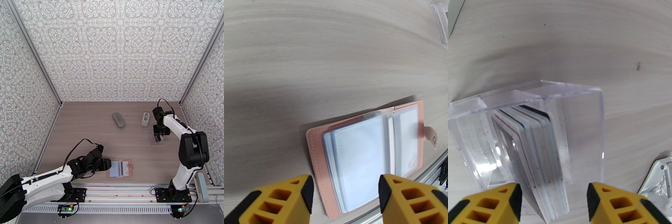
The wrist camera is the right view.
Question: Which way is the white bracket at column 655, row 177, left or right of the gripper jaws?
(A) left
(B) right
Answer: (B) right

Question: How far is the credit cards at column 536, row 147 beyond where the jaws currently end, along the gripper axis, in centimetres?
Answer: 0.5 cm.

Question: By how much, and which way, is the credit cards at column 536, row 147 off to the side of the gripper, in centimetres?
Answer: Left 1.3 cm.

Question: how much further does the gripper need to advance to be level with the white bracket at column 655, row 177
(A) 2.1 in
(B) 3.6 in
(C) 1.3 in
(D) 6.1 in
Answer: (B) 3.6 in

